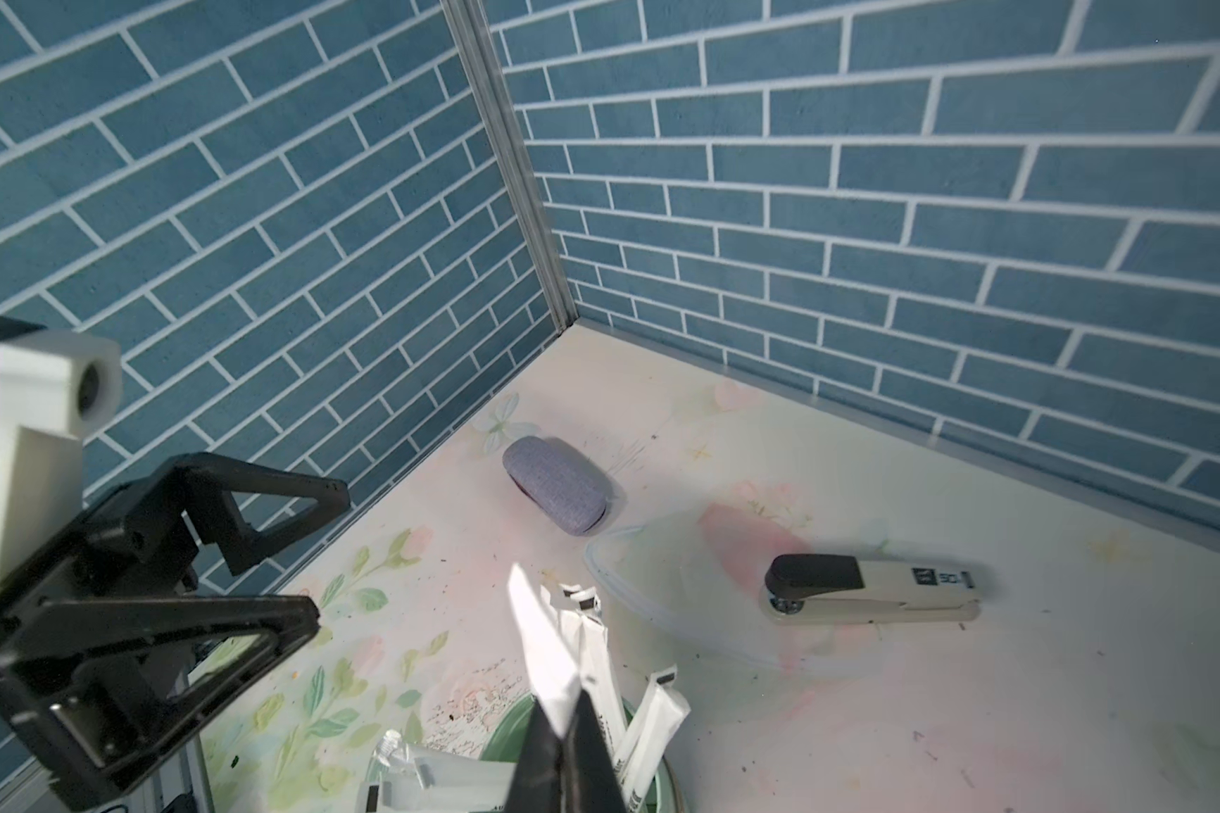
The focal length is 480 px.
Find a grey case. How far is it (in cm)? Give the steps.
Location: (546, 473)
Opposite edges: (536, 502), (576, 461)
Size in the image = √((576 − 536)² + (502 − 461)²) = 57 px
Actual size ≈ 6.5 cm
Depth = focal length × actual size / size in the image = 480 × 6.5 / 57 = 54.7 cm
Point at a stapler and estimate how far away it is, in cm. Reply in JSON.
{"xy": [819, 588], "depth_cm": 36.9}
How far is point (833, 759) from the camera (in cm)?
34.4
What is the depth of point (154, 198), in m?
0.462
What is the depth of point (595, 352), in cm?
73.1
